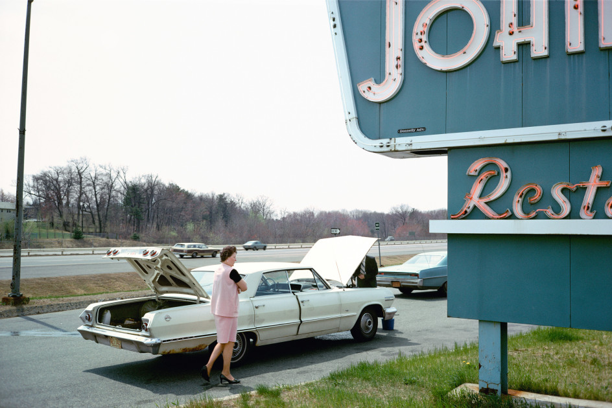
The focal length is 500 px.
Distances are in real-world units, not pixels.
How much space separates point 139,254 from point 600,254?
5117mm

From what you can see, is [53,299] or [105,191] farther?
[105,191]

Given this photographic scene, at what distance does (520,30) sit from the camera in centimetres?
470

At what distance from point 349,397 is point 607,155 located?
3.31m

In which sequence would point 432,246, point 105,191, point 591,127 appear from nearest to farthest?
point 591,127 < point 432,246 < point 105,191

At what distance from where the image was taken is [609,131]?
424cm

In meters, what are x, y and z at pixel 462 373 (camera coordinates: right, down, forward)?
(1.78, 1.92, 5.67)

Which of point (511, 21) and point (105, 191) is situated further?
point (105, 191)

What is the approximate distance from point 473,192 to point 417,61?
1.48m

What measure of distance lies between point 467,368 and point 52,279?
55.6 ft

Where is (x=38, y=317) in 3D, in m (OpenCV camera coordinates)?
(-6.16, 2.62, 11.52)

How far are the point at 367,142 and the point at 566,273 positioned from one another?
89.2 inches

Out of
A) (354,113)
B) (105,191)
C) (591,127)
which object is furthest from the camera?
(105,191)

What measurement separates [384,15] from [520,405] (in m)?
4.12

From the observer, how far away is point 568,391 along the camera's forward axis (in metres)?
5.16

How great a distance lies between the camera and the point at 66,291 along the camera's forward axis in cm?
1727

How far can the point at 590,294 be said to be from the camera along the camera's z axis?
4.36 meters

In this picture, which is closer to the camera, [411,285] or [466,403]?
[466,403]

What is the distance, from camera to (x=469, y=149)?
4957 millimetres

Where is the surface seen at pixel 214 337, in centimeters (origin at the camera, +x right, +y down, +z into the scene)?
(-123, 179, 673)

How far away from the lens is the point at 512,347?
764 centimetres

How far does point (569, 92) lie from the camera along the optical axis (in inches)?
177

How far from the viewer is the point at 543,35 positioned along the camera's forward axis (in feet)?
15.0
